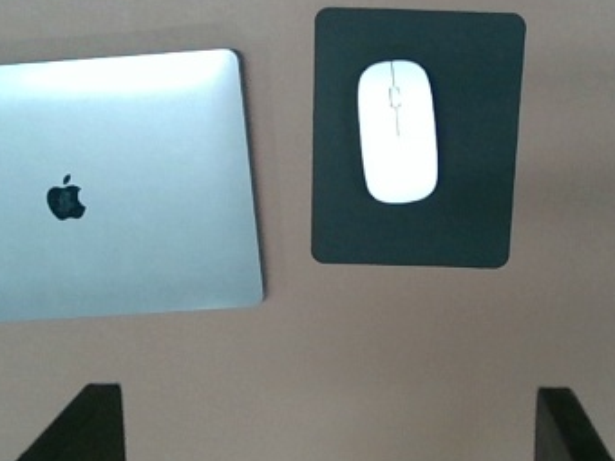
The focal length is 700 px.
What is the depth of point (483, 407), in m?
0.615
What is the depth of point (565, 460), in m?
0.128
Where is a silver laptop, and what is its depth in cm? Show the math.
Location: (75, 187)
Opposite edges: (49, 63), (67, 316)
Span in pixels = √((67 - 49)² + (316 - 63)²) = 254 px
True span ≈ 21.0 cm
Depth = focal length × true span / span in pixels = 700 × 21.0 / 254 = 57.9 cm
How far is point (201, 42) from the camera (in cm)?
54.9
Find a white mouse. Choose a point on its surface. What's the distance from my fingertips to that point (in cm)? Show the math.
Where the fingertips would meet: at (328, 422), depth ≈ 16.4 cm
White mouse: at (397, 112), depth ≈ 53.4 cm
Forward = object depth - fingertip depth = 53.4 - 16.4 = 37.0 cm
Right of the fingertips ≈ 2.9 cm
Down from the fingertips ≈ -9.6 cm
Total distance = √(forward² + right² + down²) = √(37.0² + 2.9² + (-9.6)²) = 38.3 cm
